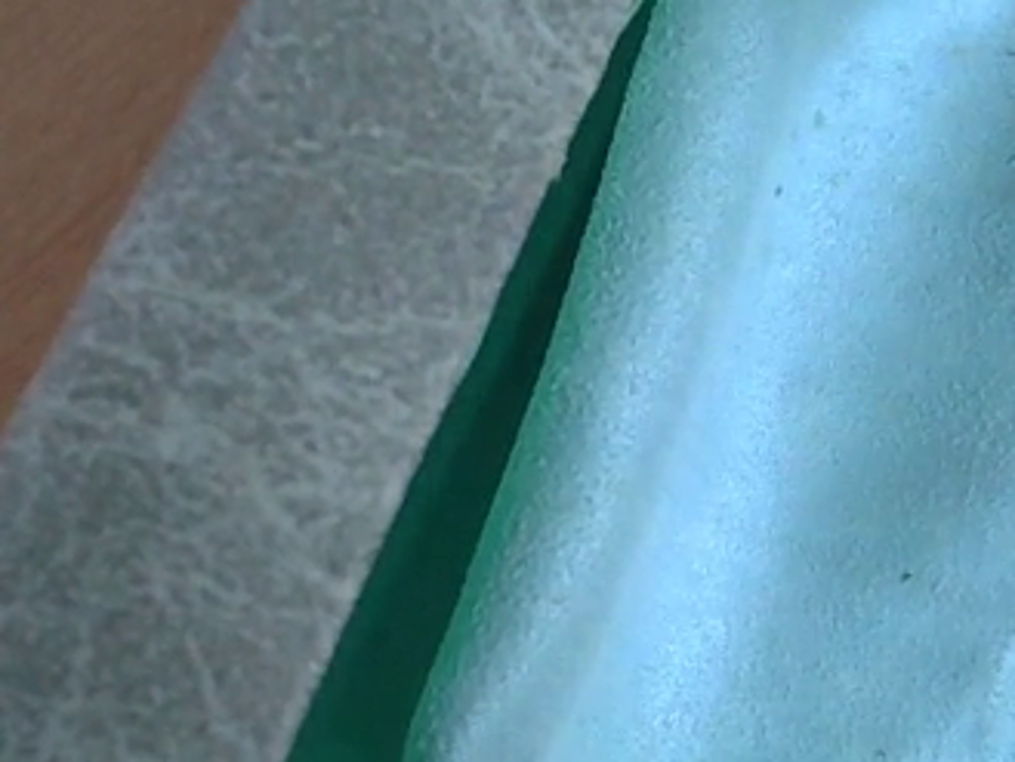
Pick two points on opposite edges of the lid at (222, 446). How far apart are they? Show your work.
Real size ≈ 1.6 cm
Edge pixels: (45, 365), (387, 522)
Apparent size = √((387 − 45)² + (522 − 365)²) = 376 px
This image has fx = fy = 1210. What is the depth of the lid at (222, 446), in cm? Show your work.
Distance from the camera = focal length × real size ÷ apparent size = 1210 × 1.6 ÷ 376 = 5.1 cm
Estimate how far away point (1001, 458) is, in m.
0.126
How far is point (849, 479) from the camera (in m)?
0.127
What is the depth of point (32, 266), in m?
0.141
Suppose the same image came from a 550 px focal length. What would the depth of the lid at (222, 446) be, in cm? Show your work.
Distance from the camera = focal length × real size ÷ apparent size = 550 × 1.6 ÷ 376 = 2.3 cm
